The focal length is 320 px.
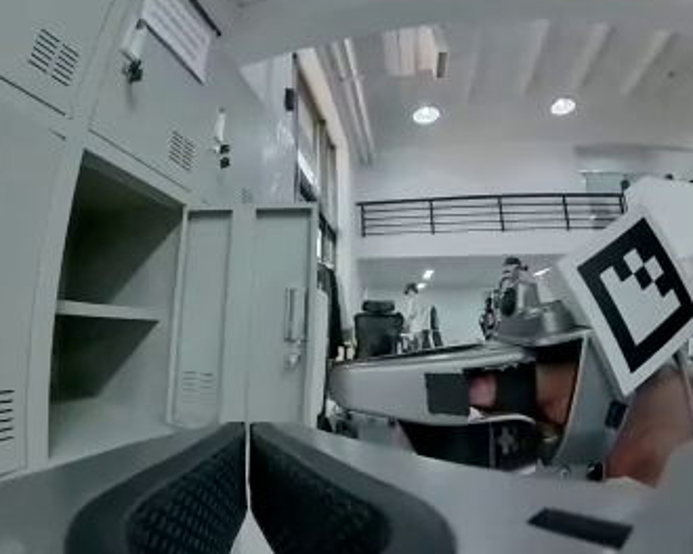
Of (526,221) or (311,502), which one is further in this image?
(526,221)

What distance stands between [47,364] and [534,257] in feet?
23.468

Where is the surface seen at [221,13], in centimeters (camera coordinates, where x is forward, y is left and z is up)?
(129.9, 55.6, 141.7)

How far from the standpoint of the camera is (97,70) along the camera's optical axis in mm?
308

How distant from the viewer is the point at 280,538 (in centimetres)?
8.3

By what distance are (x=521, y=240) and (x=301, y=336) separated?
674.3 cm

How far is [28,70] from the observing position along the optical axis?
0.668 ft

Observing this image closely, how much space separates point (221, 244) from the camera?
543 millimetres

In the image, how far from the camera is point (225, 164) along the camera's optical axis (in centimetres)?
63.8

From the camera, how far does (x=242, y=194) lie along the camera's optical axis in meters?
0.777

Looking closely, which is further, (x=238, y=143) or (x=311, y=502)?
(x=238, y=143)

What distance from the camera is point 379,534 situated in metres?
0.057

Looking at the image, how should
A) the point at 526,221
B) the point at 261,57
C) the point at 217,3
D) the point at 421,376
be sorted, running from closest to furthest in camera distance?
the point at 421,376, the point at 217,3, the point at 261,57, the point at 526,221

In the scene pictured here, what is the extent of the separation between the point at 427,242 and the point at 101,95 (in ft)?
21.297

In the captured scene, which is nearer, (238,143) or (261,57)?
(238,143)

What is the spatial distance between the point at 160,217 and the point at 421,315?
5.962 m

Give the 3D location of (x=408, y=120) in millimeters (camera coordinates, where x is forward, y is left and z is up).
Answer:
(6207, -1356, 3074)

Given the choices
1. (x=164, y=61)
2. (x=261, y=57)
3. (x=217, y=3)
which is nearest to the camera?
(x=164, y=61)

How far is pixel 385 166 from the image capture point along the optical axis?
6673mm

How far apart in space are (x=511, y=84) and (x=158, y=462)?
6591mm

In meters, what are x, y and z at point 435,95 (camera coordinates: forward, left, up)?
(5.423, -1.737, 3.167)

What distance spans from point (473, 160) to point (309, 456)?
7154 millimetres

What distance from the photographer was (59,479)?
0.044 m
